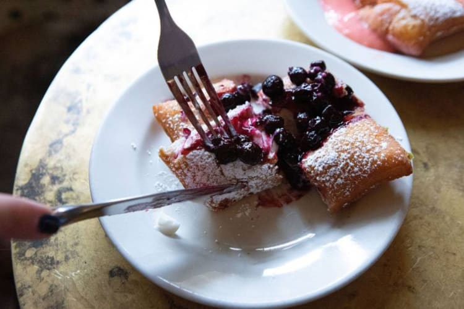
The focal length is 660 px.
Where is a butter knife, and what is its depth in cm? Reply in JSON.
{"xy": [124, 205], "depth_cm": 40.9}
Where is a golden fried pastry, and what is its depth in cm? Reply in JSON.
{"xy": [354, 162], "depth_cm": 47.0}
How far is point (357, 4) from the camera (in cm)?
65.5
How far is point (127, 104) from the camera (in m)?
0.526
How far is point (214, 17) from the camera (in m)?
0.637
